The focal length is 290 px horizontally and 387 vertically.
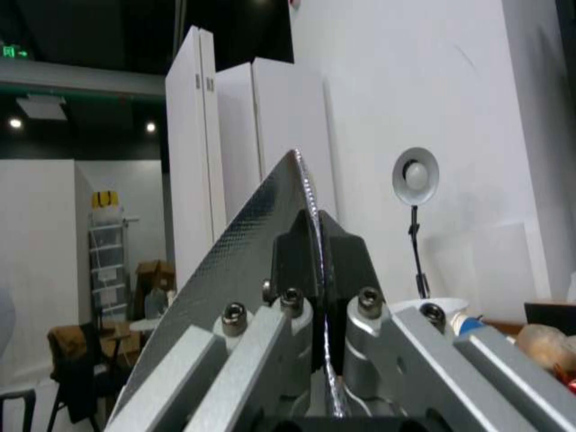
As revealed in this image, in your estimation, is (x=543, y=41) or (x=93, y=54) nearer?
(x=543, y=41)

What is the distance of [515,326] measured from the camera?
81.0 cm

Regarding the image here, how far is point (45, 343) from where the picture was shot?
2.905 meters

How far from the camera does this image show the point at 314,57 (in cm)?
176.4

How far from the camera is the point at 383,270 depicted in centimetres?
133.9

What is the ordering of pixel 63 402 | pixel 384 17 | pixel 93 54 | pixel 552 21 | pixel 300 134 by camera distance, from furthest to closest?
pixel 93 54 → pixel 63 402 → pixel 300 134 → pixel 384 17 → pixel 552 21

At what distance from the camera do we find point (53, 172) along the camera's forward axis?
3.190 m

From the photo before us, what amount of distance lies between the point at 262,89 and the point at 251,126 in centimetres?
15.5

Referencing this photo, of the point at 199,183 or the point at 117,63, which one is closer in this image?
the point at 199,183

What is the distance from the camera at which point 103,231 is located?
362.9 centimetres

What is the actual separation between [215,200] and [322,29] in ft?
3.396

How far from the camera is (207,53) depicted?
1251 mm

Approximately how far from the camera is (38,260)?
3003 mm

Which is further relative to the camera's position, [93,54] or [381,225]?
[93,54]

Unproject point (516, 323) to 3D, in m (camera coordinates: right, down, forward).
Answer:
(0.651, 0.223, 0.824)

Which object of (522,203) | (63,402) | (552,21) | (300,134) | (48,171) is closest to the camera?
(522,203)

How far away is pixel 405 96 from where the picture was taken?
1167 millimetres

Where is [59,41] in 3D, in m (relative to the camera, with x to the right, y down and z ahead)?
(-2.854, -1.669, 3.586)

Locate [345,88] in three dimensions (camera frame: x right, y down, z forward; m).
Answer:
(0.296, -0.512, 1.517)

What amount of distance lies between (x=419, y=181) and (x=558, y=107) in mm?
517

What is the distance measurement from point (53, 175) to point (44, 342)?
132.6 centimetres

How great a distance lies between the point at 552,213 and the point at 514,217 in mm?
89

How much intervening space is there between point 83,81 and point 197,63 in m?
3.622
